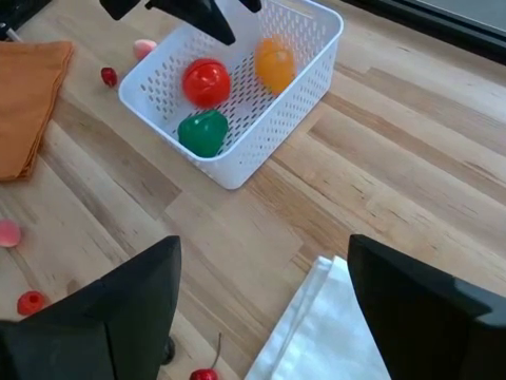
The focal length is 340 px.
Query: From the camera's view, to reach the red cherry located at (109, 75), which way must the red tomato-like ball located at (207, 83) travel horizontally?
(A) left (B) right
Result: A
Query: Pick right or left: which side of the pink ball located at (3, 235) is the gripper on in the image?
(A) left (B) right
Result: B
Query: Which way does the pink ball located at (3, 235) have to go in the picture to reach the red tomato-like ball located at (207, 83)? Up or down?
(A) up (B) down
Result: A
